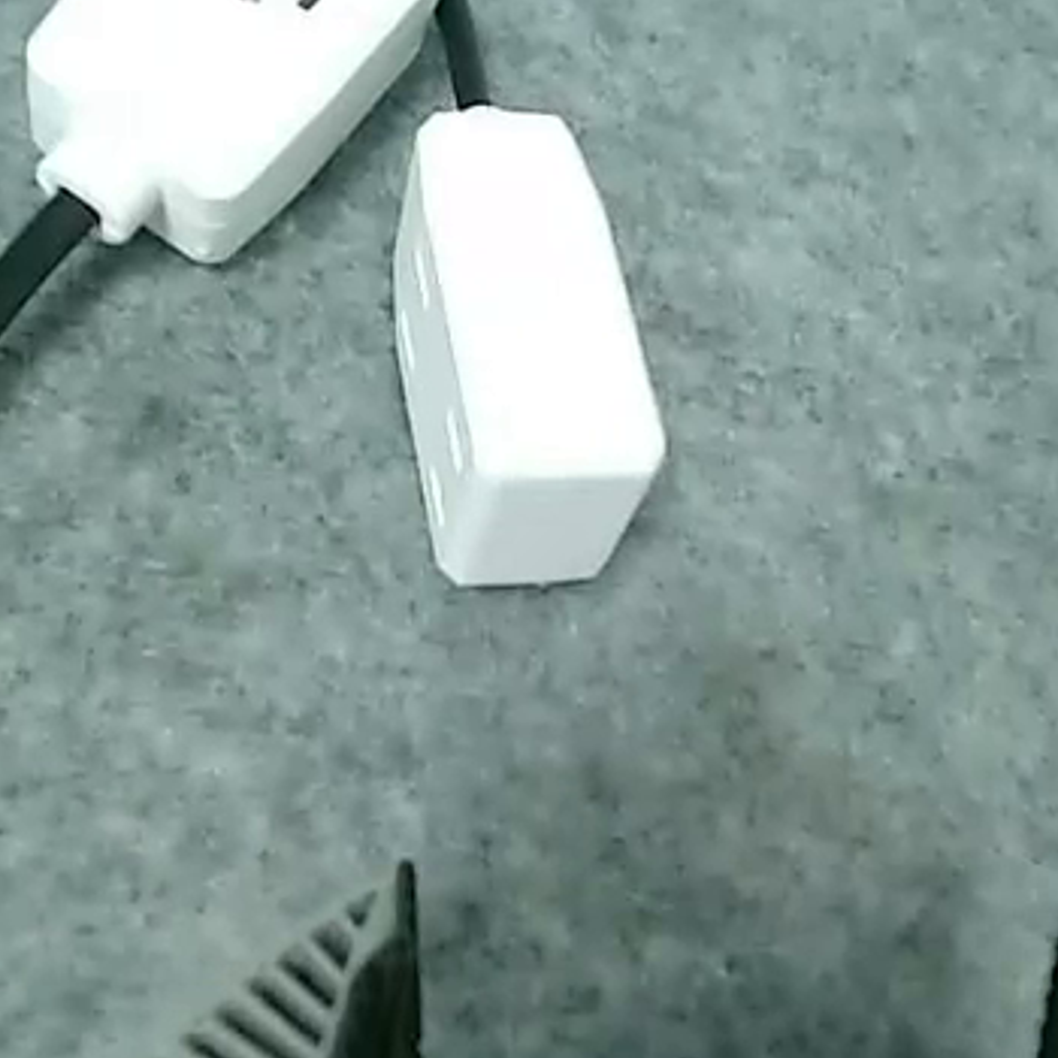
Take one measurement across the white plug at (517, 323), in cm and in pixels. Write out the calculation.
Real span: about 5.3 cm
Endpoints: (480, 110), (563, 577)
Apparent span = sqrt((563 - 480)^2 + (577 - 110)^2) = 474 px
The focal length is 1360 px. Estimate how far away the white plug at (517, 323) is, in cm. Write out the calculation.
Distance from the camera = focal length * real span / apparent span = 1360 * 5.3 / 474 = 15.2 cm
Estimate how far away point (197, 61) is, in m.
0.15
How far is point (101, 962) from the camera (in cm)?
13.9
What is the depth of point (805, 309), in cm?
19.4
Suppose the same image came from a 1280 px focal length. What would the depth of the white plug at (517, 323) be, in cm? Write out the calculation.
Distance from the camera = focal length * real span / apparent span = 1280 * 5.3 / 474 = 14.3 cm
